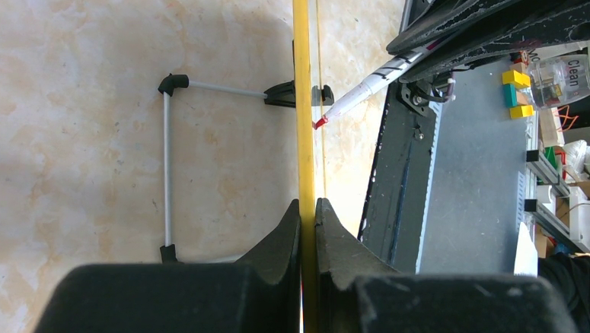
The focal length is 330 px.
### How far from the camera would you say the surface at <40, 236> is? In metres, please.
I'd say 0.215 m.

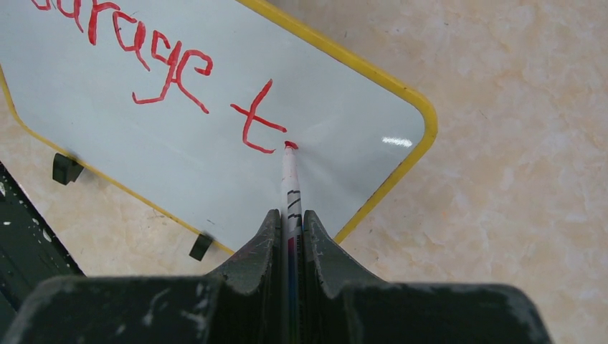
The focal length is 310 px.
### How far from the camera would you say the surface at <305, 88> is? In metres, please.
I'd say 0.160 m.

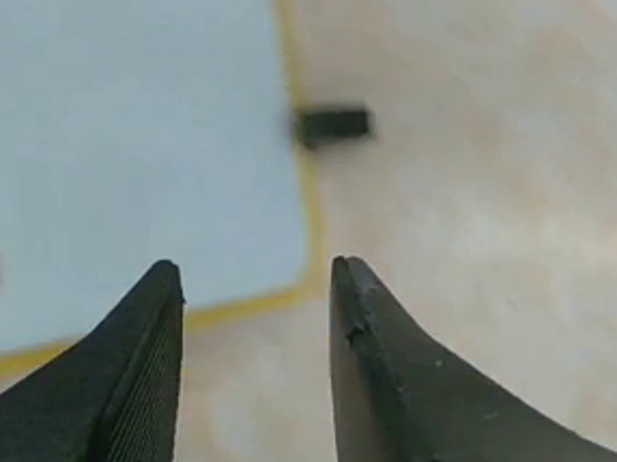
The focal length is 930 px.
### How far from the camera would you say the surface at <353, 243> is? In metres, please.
I'd say 0.379 m.

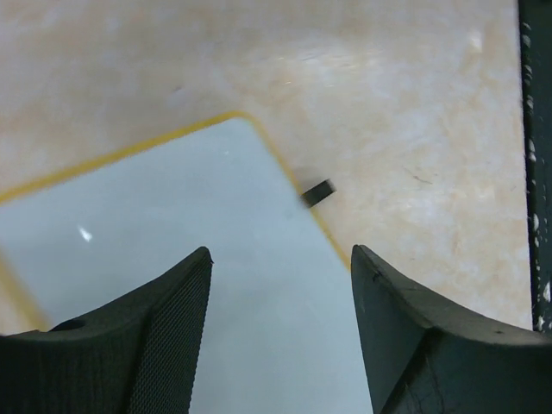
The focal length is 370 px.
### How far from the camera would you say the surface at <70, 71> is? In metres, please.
I'd say 0.347 m.

